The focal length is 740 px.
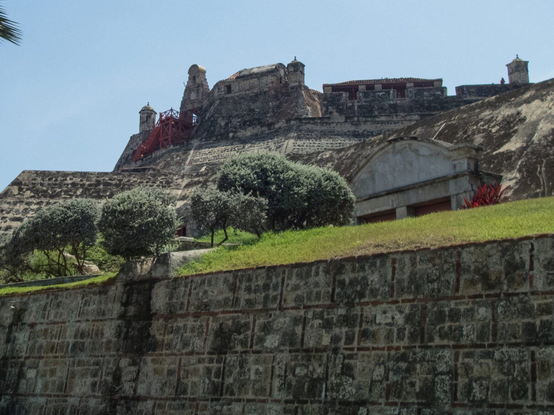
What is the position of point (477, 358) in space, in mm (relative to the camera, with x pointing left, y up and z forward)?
(-2129, -1600, 8469)

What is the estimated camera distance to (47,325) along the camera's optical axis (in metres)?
13.5

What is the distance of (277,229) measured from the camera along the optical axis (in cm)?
1708

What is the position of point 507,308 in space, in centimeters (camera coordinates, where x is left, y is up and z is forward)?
(-246, -106, 845)

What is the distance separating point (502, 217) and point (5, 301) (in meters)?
9.34

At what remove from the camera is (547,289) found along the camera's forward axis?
325 inches

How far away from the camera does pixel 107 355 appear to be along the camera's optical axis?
12.4 m

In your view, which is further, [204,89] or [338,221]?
[204,89]

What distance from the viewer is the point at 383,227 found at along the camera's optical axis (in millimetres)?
13542

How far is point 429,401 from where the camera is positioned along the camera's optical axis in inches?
338

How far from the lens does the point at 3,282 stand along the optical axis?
20918 mm

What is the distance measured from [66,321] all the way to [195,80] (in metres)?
33.9

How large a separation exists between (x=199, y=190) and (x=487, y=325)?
8843 mm

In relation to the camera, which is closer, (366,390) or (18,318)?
(366,390)

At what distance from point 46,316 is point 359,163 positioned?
1026 centimetres

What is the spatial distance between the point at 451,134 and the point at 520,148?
11.6ft

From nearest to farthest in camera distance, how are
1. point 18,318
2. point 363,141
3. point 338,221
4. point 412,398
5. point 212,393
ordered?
point 412,398 < point 212,393 < point 18,318 < point 338,221 < point 363,141

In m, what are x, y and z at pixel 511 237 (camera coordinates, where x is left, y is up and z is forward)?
(-2.60, -0.31, 8.70)

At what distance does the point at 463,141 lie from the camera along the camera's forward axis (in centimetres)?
2124

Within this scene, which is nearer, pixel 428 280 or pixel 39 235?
pixel 428 280

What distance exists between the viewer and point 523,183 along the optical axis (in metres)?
17.3

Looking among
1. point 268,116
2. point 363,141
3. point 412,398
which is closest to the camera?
point 412,398

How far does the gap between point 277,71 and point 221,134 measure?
4.92 m
